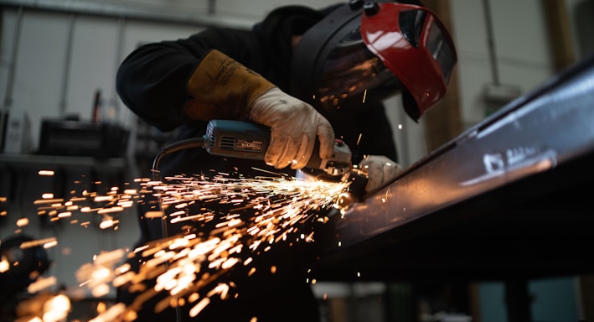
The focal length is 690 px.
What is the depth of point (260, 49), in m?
1.503
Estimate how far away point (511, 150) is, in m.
0.875
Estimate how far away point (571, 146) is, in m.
0.806
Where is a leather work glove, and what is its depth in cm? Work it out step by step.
Location: (258, 106)
Endpoints: (194, 71), (332, 153)
Apparent span = √((332 - 194)² + (153 - 71)²) = 161 px
Real span ≈ 29.0 cm
Depth = focal length × real span / apparent span = 690 × 29.0 / 161 = 124.3 cm
